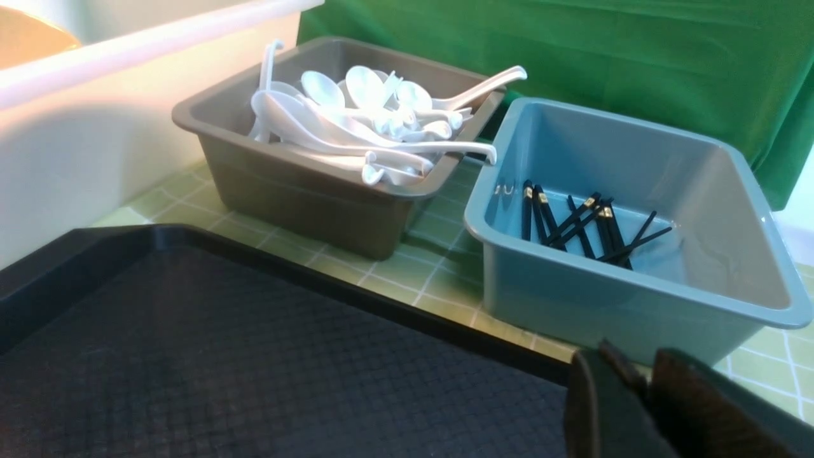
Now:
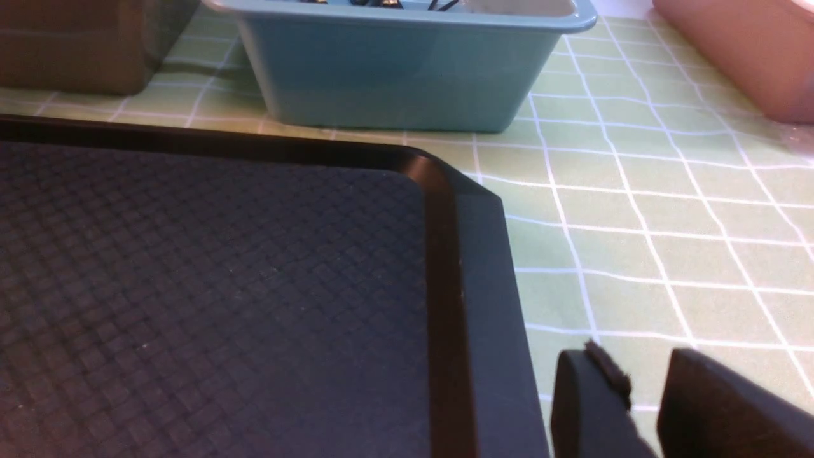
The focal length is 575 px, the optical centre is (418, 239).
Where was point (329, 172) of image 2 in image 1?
[525, 379]
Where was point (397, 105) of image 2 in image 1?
[597, 331]
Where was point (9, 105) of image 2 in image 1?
[293, 247]
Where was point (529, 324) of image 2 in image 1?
out of view
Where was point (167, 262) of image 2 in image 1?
[385, 430]
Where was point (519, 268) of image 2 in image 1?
out of view
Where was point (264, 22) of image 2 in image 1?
[508, 251]
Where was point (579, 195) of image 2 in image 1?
out of view
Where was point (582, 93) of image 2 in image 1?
[781, 356]
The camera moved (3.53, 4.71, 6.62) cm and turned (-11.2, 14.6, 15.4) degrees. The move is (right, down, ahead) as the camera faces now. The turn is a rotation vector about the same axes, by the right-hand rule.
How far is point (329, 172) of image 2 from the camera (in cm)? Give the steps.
In image 1: (525, 379)
Lens distortion: small
Without the rotation = (525, 379) rotated by (11.2, -14.6, -15.4) degrees = (395, 251)
Shift in y = 251 - 172 = 79 px
Pixels from centre = 251 - 239 = 12 px
Depth = (focal length · move down - pixels from centre · move ahead) / shift = (575 · 4.71 - 12 · 6.62) / 79 = (2708.25 - 79.44) / 79 = 2628.81 / 79 = 33.3 cm
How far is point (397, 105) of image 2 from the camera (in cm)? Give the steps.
In image 1: (597, 331)
Lens distortion: small
Without the rotation = (597, 331) rotated by (11.2, -14.6, -15.4) degrees = (448, 188)
Shift in y = 188 - 105 = 83 px
Pixels from centre = 188 - 239 = -51 px
Depth = (focal length · move down - pixels from centre · move ahead) / shift = (575 · 4.71 - (-51) · 6.62) / 83 = (2708.25 - (-337.62)) / 83 = 3045.87 / 83 = 36.7 cm
